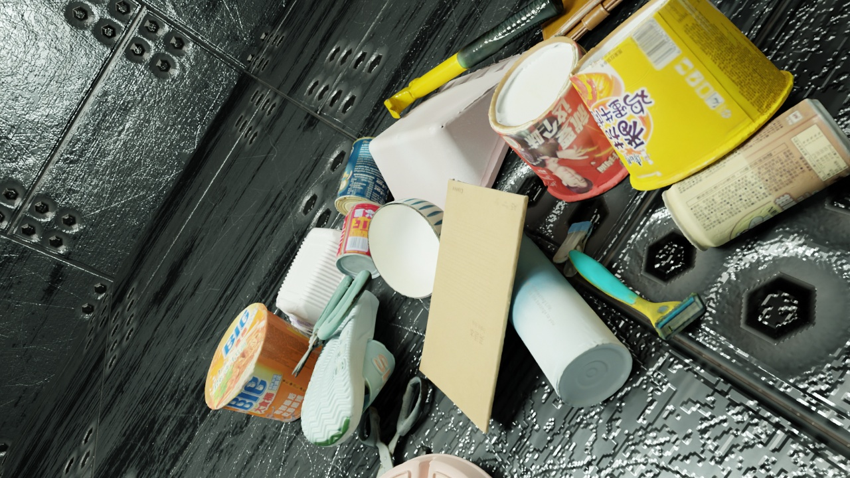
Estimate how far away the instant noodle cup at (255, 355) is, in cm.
84.0
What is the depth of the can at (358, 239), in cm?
85.2
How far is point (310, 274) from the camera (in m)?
0.894
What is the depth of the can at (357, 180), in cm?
92.5
